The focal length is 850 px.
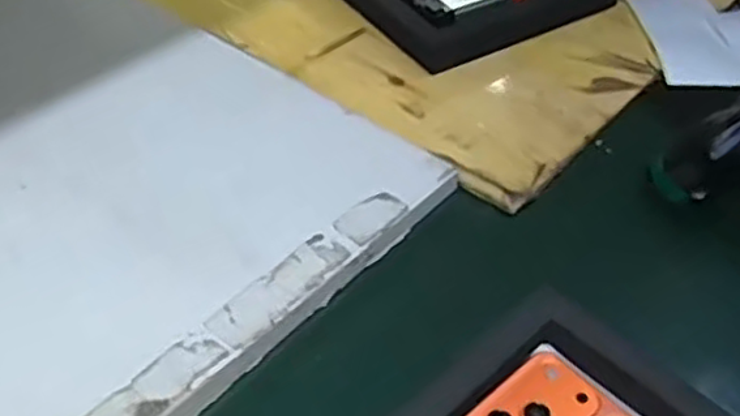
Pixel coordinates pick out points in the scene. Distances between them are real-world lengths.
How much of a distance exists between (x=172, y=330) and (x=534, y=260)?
0.239m

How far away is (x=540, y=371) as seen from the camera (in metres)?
0.484

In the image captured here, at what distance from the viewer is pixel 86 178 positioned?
0.580 m

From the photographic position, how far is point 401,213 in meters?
0.569

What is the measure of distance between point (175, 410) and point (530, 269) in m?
0.244

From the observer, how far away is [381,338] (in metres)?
0.514

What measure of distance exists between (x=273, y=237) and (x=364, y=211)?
0.064m

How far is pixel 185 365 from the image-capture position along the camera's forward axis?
480mm

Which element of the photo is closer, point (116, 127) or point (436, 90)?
point (116, 127)

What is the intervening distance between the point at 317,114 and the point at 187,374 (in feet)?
0.799

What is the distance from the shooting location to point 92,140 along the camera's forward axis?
60.5 centimetres

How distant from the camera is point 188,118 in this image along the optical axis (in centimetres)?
62.6

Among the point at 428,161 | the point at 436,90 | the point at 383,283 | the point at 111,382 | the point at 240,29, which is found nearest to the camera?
the point at 111,382

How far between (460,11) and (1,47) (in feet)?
1.273

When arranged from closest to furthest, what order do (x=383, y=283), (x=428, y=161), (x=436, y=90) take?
1. (x=383, y=283)
2. (x=428, y=161)
3. (x=436, y=90)

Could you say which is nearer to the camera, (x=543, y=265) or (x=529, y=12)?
(x=543, y=265)

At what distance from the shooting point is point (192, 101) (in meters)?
0.638

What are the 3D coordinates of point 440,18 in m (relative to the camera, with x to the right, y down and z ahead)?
(0.062, -0.166, 0.729)

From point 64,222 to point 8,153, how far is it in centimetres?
8.7

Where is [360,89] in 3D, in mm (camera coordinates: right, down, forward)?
(-7, -97, 685)

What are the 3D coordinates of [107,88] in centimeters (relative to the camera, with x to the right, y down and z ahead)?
(-20.2, -9.3, 65.2)

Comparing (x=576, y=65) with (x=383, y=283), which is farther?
(x=576, y=65)

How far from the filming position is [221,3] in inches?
31.08
